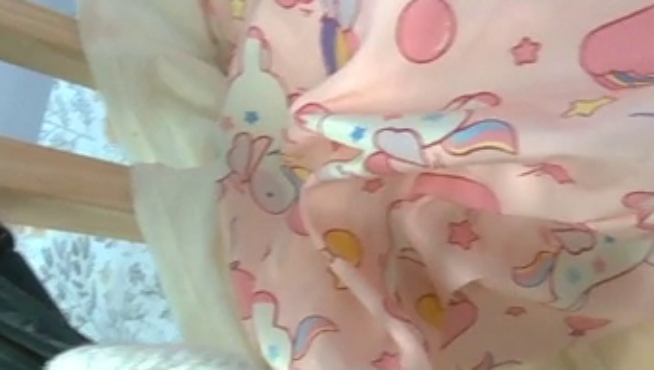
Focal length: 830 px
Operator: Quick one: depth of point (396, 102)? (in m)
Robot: I'd say 0.211m.
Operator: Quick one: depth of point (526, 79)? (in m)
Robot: I'd say 0.203m.
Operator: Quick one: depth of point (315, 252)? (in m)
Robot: I'd say 0.236m.
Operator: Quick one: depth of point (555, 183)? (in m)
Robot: I'd say 0.212m.
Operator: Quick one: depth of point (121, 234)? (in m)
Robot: I'd say 0.314m.
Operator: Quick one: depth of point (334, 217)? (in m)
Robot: I'd say 0.231m.
